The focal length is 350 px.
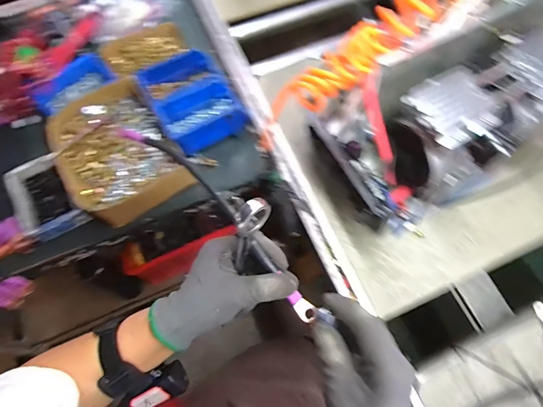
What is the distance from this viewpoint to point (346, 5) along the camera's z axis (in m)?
0.919

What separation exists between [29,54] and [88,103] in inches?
5.90

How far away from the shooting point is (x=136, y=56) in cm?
79.4

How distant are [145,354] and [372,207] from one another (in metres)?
0.370

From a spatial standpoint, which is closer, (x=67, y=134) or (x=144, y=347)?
(x=144, y=347)

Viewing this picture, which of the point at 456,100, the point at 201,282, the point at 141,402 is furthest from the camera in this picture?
the point at 456,100

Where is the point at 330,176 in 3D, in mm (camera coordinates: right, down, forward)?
(112, -50, 646)

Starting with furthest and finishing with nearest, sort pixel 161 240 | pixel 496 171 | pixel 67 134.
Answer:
pixel 161 240 > pixel 67 134 > pixel 496 171

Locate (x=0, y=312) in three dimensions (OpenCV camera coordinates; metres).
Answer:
(-0.659, 0.268, 0.927)

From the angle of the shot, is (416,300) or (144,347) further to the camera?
(416,300)

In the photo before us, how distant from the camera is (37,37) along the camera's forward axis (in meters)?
0.796

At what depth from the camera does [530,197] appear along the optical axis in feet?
2.066

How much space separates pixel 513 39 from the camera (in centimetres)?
51.5

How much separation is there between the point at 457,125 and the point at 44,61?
0.781 m

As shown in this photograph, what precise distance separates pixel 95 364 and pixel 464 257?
0.560 meters

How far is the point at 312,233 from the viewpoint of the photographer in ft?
2.118

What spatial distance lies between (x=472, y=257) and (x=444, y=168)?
0.166 m

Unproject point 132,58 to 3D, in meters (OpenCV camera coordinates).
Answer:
(-0.297, -0.315, 0.791)

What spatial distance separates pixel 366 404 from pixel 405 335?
3.069ft

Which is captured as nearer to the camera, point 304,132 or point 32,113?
point 304,132

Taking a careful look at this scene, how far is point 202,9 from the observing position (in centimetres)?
91.8

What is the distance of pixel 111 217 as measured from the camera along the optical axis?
24.58 inches

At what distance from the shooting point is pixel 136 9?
2.806 ft
